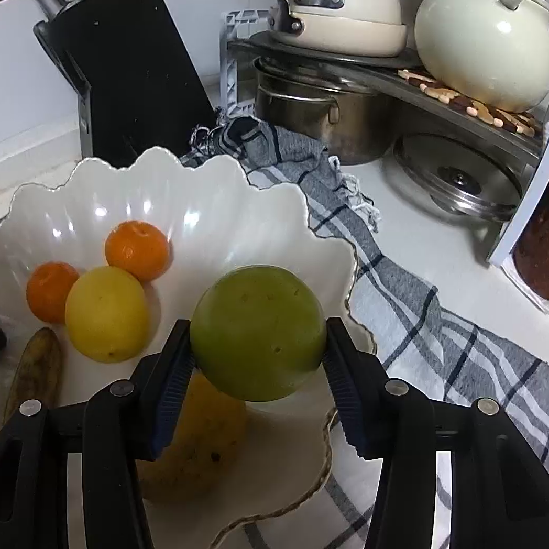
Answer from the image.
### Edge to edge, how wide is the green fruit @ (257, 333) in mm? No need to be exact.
About 45mm.

